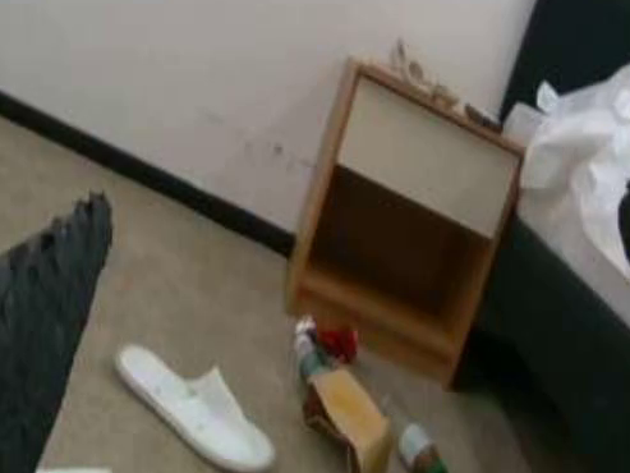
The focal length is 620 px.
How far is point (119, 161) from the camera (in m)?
1.608
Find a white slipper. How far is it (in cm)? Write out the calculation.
Pixel: (199, 408)
Edges: (140, 346), (268, 468)
Size in pixels = sqrt((268 - 140)^2 + (468 - 346)^2) = 177 px
True size ≈ 25.4 cm
Depth = focal length * true size / size in pixels = 620 * 25.4 / 177 = 89.0 cm
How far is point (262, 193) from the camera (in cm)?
164.1
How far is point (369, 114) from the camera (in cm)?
130.0
